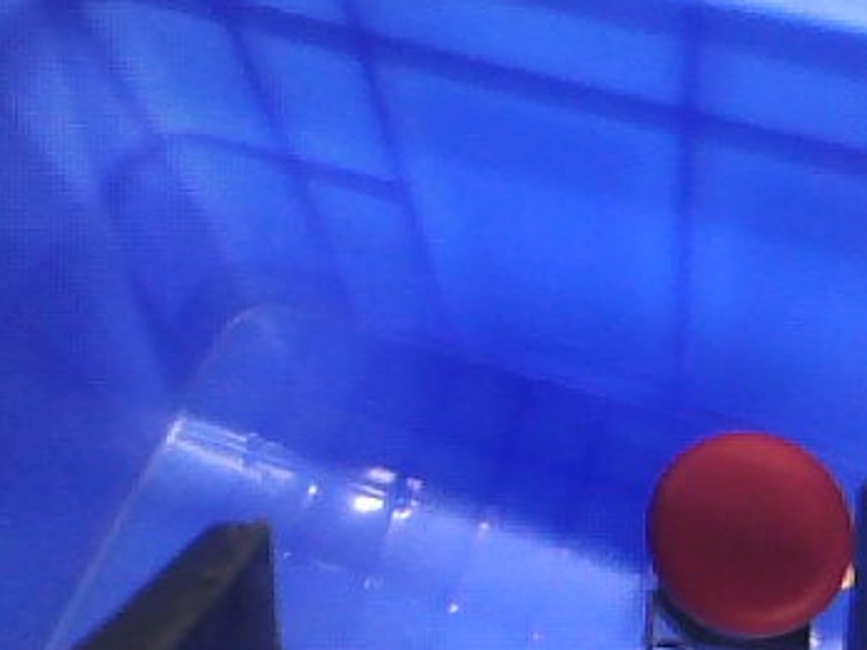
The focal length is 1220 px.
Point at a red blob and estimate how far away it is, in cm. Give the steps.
Pixel: (748, 529)
Endpoints: (751, 434), (751, 636)
Apparent span = 636 - 434 = 202 px
Real span ≈ 3.7 cm
Depth = focal length * real span / apparent span = 1220 * 3.7 / 202 = 22.3 cm
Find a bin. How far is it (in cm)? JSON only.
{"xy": [210, 170], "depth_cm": 28.3}
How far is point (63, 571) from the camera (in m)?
0.292
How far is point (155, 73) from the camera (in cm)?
25.6
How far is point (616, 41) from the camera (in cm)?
20.0
